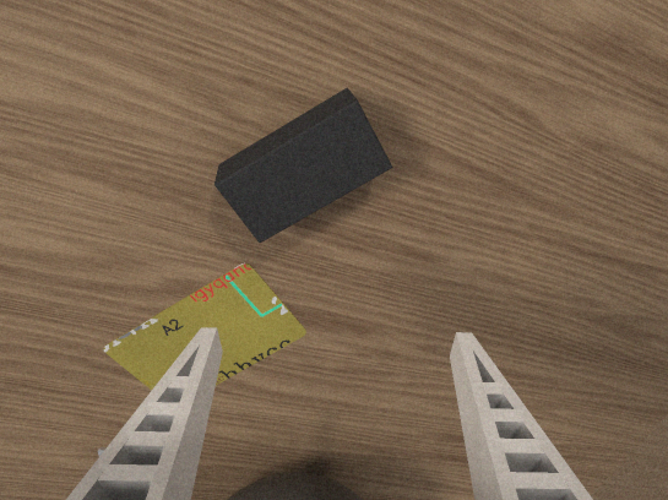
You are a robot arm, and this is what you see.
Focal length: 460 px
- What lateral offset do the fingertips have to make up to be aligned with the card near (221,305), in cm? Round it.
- Left: 6 cm
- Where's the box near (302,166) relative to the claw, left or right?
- Left
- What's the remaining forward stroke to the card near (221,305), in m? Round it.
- ~0.07 m
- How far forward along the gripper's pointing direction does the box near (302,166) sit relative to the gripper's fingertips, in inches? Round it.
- ~3 in
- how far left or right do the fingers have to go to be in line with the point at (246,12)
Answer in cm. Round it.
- Left: 3 cm
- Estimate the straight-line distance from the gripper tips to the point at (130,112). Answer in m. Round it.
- ~0.12 m
